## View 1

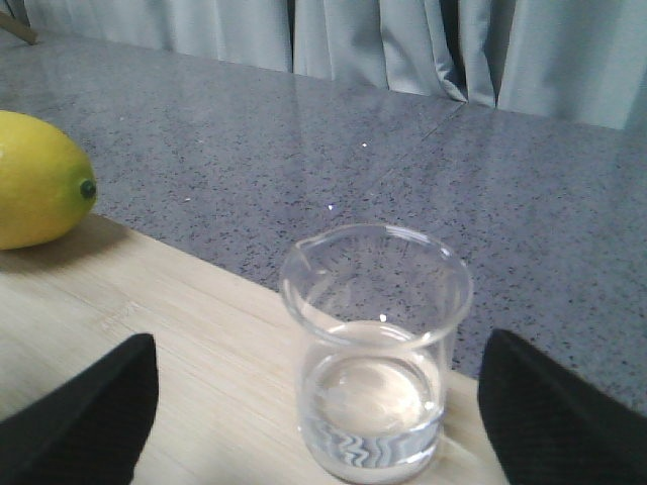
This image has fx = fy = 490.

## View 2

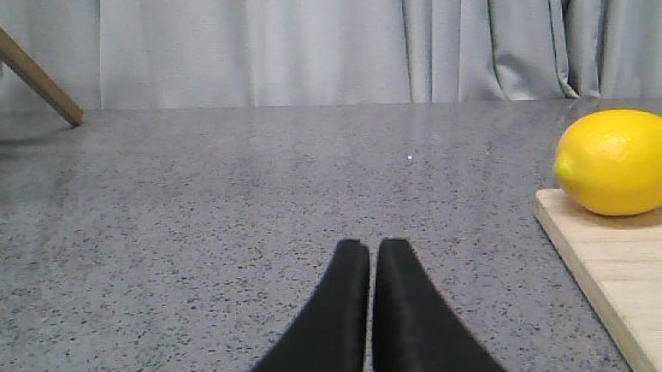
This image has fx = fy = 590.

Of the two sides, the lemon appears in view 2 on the right.
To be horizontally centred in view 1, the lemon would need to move right.
